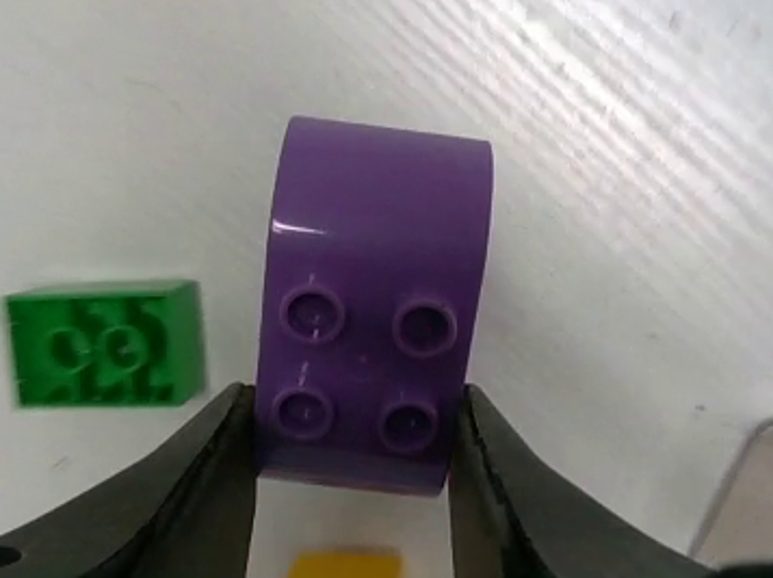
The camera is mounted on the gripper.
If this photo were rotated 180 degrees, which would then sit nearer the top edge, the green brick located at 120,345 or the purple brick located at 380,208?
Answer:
the green brick
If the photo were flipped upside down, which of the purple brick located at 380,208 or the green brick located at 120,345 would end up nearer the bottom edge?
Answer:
the purple brick
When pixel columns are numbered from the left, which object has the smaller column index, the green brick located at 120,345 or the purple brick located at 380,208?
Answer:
the green brick
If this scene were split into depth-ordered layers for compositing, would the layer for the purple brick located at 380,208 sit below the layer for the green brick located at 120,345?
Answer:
no
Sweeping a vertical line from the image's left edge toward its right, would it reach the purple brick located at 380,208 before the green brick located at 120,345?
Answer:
no
